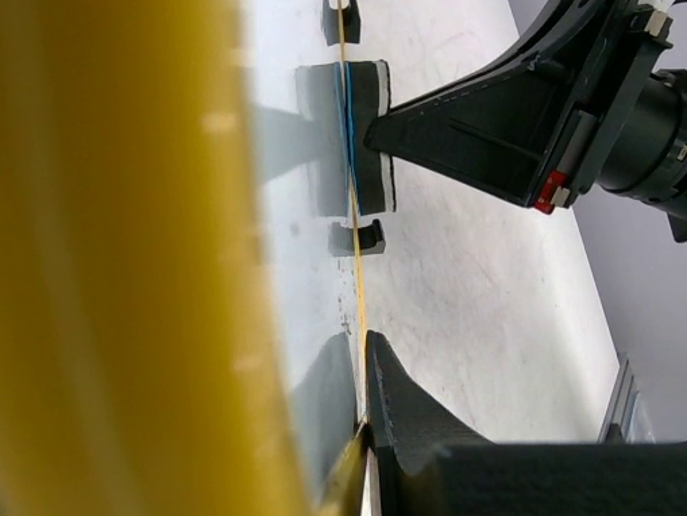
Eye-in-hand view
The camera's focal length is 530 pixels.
Say the depth of point (612, 187). Answer: I'd estimate 27.2 cm.
please estimate depth for point (581, 93) Answer: I'd estimate 23.3 cm.
What's the range from the camera to point (406, 350)? Answer: Close to 34.8 cm.
Depth estimate for point (400, 326), please. Answer: Around 34.9 cm.
camera to point (402, 300) longer than camera to point (564, 388)? (Y/N) Answer: N
